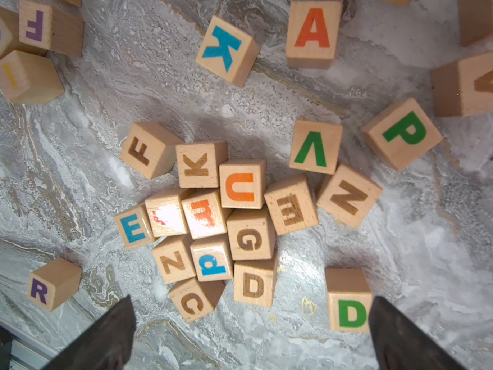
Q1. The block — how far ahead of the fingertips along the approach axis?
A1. It's 10.0 cm.

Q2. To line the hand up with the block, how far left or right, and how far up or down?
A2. Correction is 3.7 cm right and 9.3 cm up.

